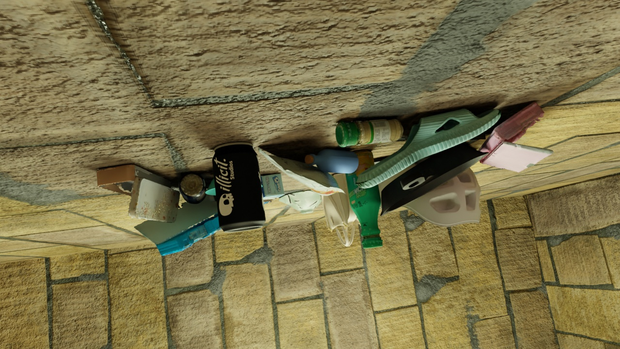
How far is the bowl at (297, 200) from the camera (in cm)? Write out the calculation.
Edges: (279, 200), (321, 197)
Actual size ≈ 14.5 cm
Apparent size = √((321 − 279)² + (200 − 197)²) = 42 px
Focal length ≈ 440 px
Depth = focal length × actual size / apparent size = 440 × 14.5 / 42 = 151.9 cm
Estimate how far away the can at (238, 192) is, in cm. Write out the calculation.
Edges: (233, 142), (243, 230)
Actual size ≈ 15.4 cm
Apparent size = √((243 − 233)² + (230 − 142)²) = 89 px
Depth = focal length × actual size / apparent size = 440 × 15.4 / 89 = 76.1 cm
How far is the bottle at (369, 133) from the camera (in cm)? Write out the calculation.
Edges: (335, 135), (403, 128)
Actual size ≈ 11.3 cm
Apparent size = √((403 − 335)² + (135 − 128)²) = 68 px
Depth = focal length × actual size / apparent size = 440 × 11.3 / 68 = 73.1 cm
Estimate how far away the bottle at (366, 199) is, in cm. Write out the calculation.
Edges: (356, 150), (373, 248)
Actual size ≈ 21.5 cm
Apparent size = √((373 − 356)² + (248 − 150)²) = 99 px
Depth = focal length × actual size / apparent size = 440 × 21.5 / 99 = 95.6 cm
